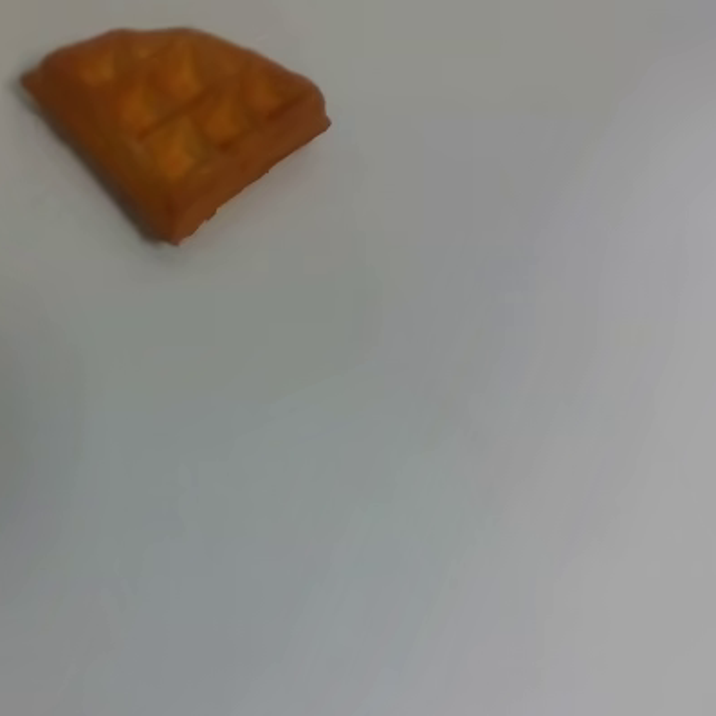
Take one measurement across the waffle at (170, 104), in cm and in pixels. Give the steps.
Physical size ≈ 7.4 cm
Opposite edges: (90, 169), (242, 47)
Apparent size = √((242 − 90)² + (169 − 47)²) = 195 px
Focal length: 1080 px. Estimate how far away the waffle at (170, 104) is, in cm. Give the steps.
Depth = focal length × physical size / apparent size = 1080 × 7.4 / 195 = 41.0 cm
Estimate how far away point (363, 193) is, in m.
0.443
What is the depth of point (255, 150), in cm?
41.0
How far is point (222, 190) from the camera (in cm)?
40.8
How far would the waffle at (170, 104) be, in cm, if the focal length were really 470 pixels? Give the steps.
Depth = focal length × physical size / apparent size = 470 × 7.4 / 195 = 17.8 cm
